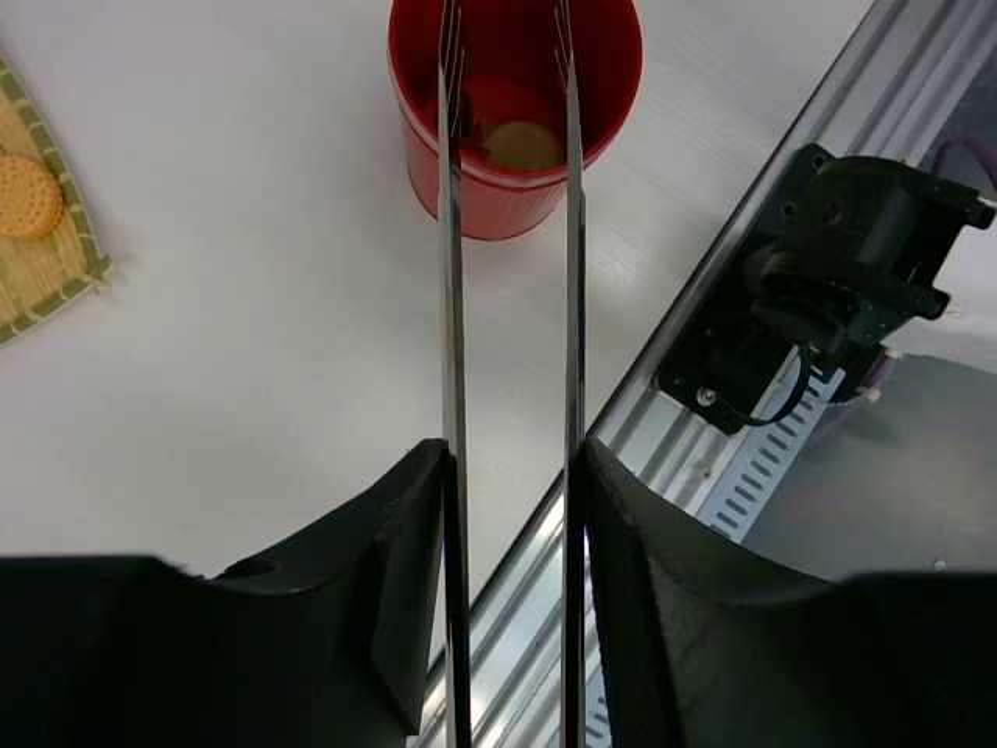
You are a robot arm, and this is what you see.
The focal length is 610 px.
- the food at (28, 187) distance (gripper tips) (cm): 36.5
